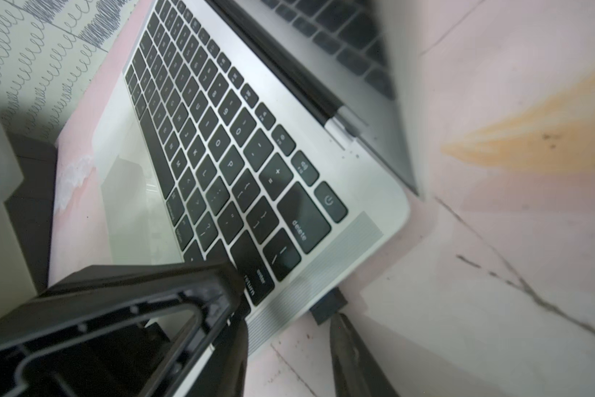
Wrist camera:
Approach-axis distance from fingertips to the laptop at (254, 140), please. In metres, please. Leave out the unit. 0.063
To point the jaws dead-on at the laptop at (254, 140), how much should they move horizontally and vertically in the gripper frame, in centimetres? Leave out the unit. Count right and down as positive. -1.8, -5.3
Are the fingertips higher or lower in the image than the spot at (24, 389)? higher
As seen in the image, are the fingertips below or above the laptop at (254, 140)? below
